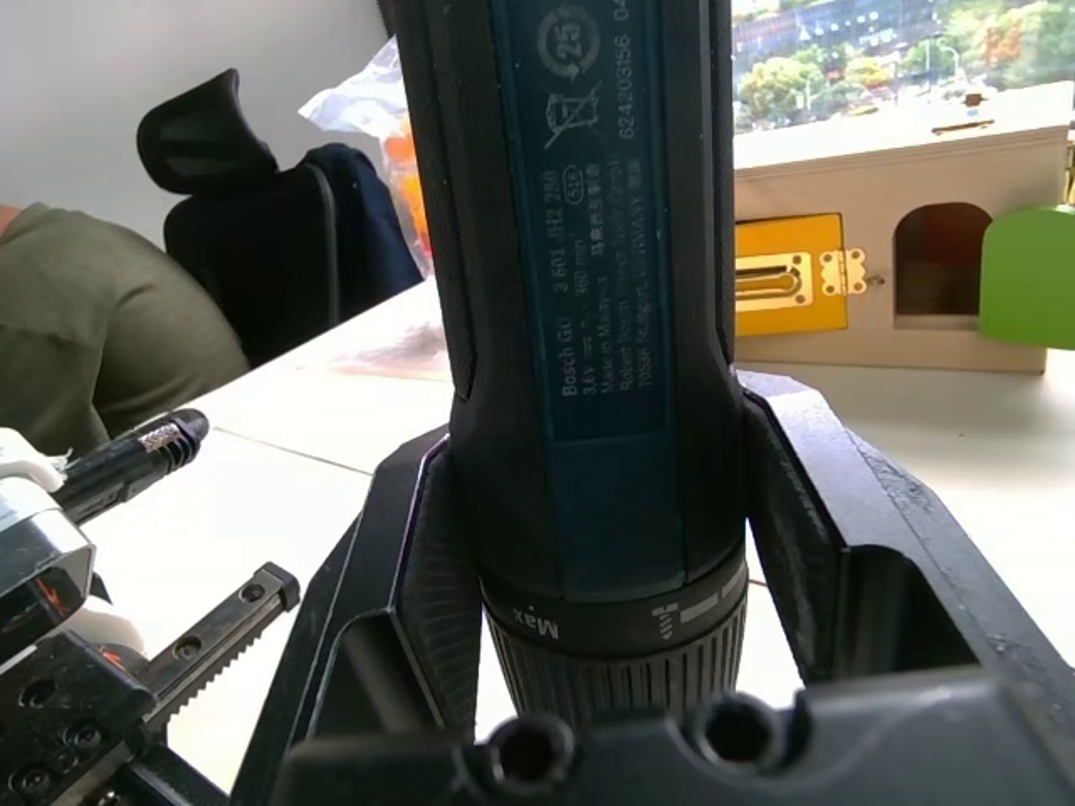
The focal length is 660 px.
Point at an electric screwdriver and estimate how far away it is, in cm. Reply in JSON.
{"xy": [576, 172], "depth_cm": 6.3}
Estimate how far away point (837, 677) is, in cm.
6.3
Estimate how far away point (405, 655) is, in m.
0.062
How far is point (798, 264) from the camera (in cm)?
31.2
